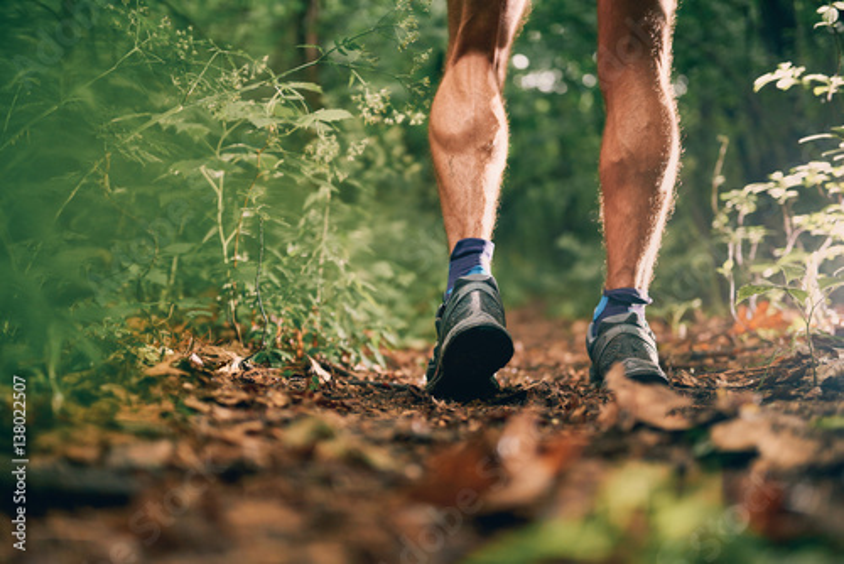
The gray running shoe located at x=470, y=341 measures 96 mm across.
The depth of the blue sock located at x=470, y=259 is 877 mm.
